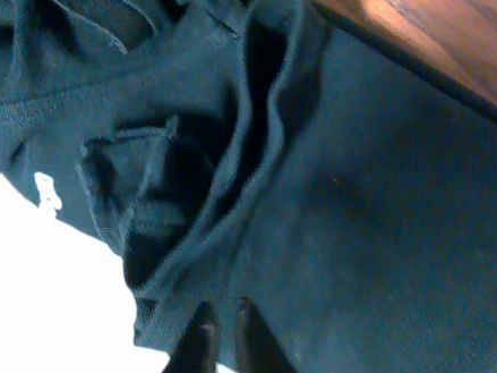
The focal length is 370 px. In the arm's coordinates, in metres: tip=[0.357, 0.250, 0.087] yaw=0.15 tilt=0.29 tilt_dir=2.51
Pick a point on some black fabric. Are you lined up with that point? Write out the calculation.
Black fabric: at (299, 179)
Going straight down, the gripper lands at: (258, 238)
Error right in the picture ~ 0.017 m
Error up in the picture ~ 0.025 m
Picture right, in the arm's axes = (cos(yaw), sin(yaw)) = (cos(0.15), sin(0.15)) = (0.989, 0.149)
Picture up, in the arm's axes = (-sin(yaw), cos(yaw)) = (-0.149, 0.989)
Move = error right * picture right + error up * picture up = 0.017 * (0.989, 0.149) + 0.025 * (-0.149, 0.989) = (0.013, 0.027) m
Target = tip + move = (0.357, 0.250) + (0.013, 0.027) = (0.370, 0.277) m
Distance to move = sqrt(0.013**2 + 0.027**2) = 0.030 m
Lined up (within 0.02 m)? 0.030 >= 0.02, so no
